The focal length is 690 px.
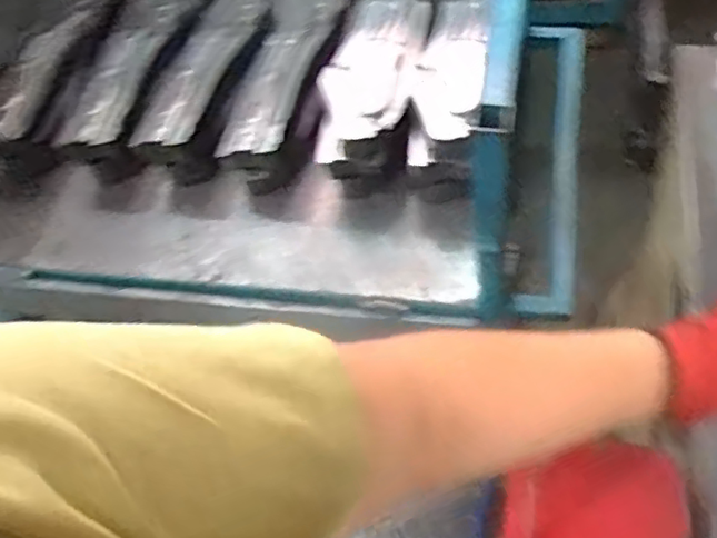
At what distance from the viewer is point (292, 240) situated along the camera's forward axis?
1.22 metres

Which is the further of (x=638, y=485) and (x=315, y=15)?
(x=315, y=15)

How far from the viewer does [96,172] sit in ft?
4.24

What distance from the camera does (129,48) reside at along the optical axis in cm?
140.6

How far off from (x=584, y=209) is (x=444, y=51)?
0.57 meters

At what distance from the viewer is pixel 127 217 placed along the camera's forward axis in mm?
1303

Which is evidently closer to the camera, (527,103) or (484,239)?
(484,239)

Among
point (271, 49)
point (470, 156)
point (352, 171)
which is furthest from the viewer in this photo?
point (271, 49)

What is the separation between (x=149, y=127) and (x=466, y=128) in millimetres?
571

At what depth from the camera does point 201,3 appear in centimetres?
144.0

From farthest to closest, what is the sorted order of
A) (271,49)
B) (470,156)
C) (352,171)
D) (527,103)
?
(527,103) > (271,49) > (352,171) > (470,156)

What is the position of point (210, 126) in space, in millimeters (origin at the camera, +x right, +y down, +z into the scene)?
(-254, -250, 1239)

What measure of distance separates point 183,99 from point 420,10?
0.46m

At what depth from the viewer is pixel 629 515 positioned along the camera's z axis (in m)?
0.51

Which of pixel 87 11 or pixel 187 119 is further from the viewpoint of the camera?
pixel 87 11

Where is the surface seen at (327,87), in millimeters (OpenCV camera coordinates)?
(-51, -312, 1187)

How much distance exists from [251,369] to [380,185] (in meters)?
0.92

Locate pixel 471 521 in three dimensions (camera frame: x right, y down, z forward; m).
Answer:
(0.218, 0.483, 1.303)

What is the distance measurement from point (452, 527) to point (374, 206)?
632 mm

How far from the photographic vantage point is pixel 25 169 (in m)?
1.28

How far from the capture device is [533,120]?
1.73 m

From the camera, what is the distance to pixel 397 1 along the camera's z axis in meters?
1.21

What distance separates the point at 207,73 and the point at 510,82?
2.612 feet
